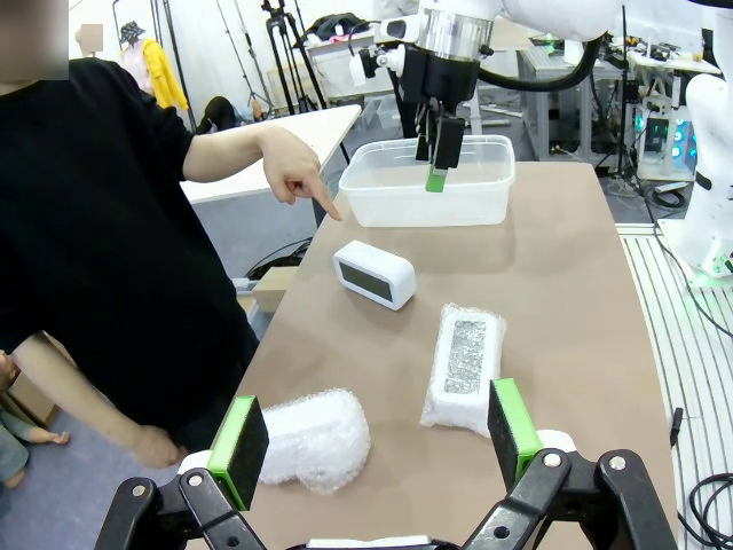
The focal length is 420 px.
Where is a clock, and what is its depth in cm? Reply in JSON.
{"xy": [380, 275], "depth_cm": 60.8}
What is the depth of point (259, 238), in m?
2.624
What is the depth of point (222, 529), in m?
0.077
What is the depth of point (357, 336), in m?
0.623
